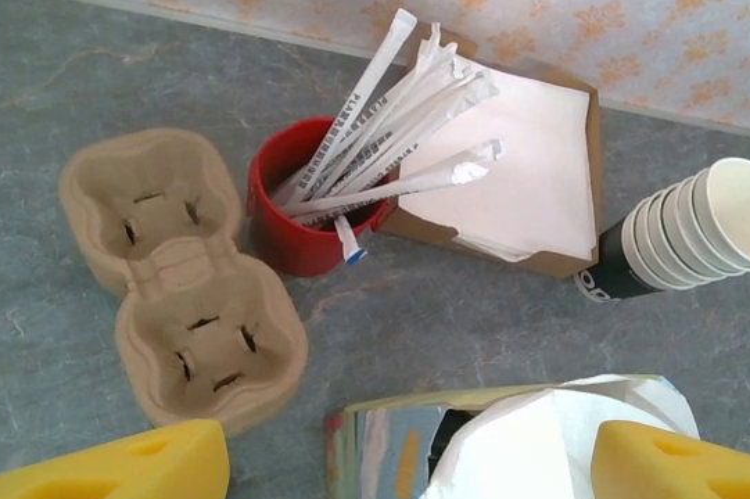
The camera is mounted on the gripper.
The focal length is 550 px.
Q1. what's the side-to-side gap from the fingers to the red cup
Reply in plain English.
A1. My estimate is 87 mm to the left.

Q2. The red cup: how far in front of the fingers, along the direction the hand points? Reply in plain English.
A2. Roughly 302 mm ahead of the tips.

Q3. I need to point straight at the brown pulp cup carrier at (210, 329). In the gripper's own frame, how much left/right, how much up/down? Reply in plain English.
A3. It's 138 mm to the left and 145 mm down in the gripper's frame.

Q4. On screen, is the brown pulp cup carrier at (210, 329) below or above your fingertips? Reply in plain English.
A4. In the image, the brown pulp cup carrier at (210, 329) is above the fingertips.

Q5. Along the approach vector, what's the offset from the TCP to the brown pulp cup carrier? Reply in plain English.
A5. 242 mm forward.

